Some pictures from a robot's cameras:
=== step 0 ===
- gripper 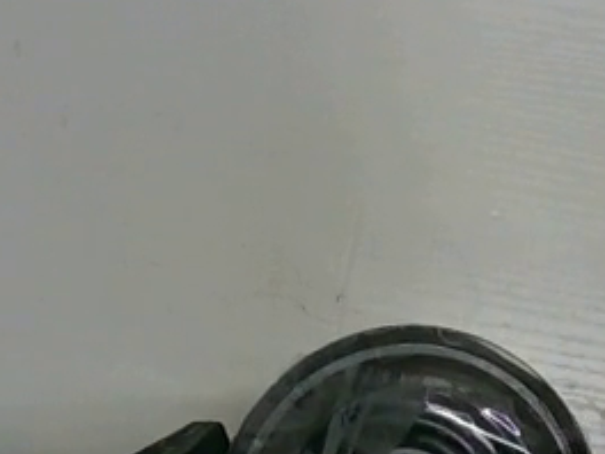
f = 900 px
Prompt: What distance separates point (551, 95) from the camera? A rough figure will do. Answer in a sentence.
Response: I'd estimate 295 mm.

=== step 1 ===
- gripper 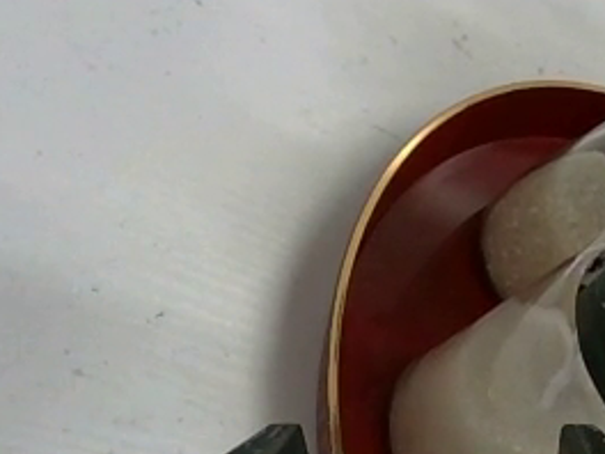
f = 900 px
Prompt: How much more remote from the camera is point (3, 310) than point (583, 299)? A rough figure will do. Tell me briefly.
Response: Just about 41 mm.

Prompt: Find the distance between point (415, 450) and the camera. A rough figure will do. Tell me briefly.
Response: 252 mm from the camera.

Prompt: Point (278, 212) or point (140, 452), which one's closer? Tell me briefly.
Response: Going with point (140, 452).

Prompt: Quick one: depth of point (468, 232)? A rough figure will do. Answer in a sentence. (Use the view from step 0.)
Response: The camera is 284 mm from point (468, 232).

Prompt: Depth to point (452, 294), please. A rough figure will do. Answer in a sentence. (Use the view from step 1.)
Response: I'd estimate 304 mm.

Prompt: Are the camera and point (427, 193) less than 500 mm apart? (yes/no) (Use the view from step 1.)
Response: yes

